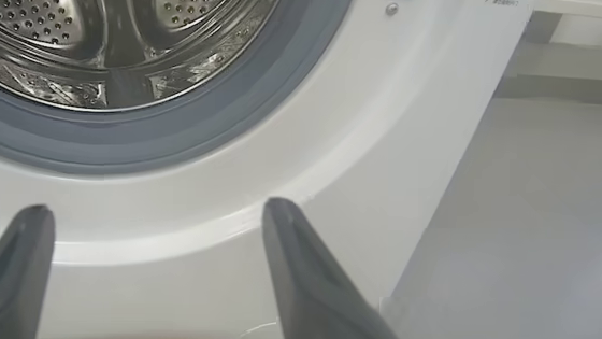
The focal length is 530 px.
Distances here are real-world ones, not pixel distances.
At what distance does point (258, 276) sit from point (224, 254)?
0.151 ft

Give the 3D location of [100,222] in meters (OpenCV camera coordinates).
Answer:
(-0.154, 0.043, 0.398)

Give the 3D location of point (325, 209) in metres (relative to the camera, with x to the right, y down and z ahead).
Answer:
(0.018, 0.032, 0.446)

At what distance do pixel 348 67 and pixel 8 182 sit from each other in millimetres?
258

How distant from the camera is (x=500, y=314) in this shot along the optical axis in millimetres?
807

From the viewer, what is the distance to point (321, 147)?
0.420m

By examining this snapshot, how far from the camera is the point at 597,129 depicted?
4.645ft

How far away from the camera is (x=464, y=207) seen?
100.9cm

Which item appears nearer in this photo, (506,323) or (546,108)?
(506,323)

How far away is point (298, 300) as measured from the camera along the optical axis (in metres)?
0.094

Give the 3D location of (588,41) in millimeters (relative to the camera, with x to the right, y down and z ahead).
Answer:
(819, -377, 1732)

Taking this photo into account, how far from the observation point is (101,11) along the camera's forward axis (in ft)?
1.859

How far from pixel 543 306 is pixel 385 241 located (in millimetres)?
452

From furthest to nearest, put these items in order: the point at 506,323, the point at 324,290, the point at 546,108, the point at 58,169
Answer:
the point at 546,108 → the point at 506,323 → the point at 58,169 → the point at 324,290

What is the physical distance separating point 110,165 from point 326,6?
7.37 inches

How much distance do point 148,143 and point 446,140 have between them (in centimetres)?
22.8

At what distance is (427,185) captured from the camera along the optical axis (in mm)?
470

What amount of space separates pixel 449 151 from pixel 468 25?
107 mm

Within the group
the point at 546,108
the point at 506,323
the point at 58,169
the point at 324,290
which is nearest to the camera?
the point at 324,290

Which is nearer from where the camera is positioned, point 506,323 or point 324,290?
point 324,290

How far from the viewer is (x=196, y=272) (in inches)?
17.53

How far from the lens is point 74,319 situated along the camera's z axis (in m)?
0.432

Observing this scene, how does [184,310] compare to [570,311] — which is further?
[570,311]
